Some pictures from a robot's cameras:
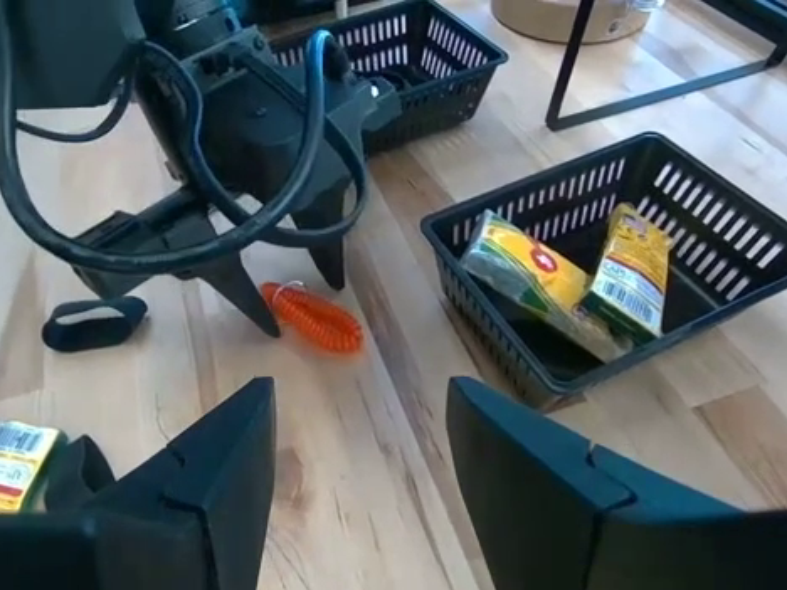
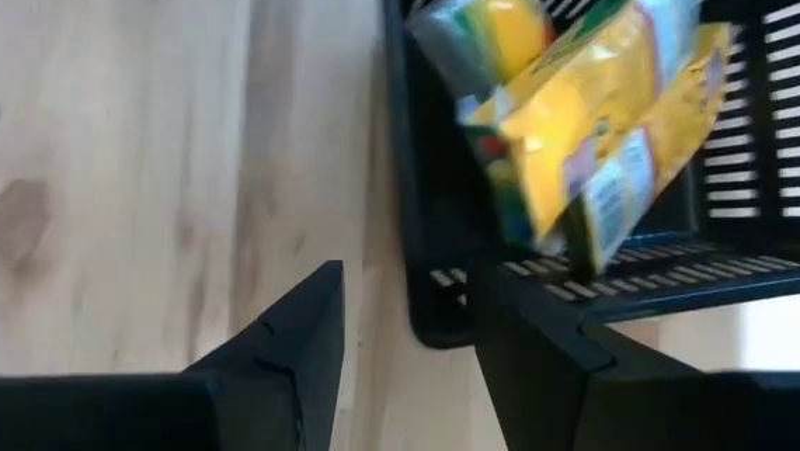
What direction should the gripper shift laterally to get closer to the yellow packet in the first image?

Left.

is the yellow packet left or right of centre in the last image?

Right.

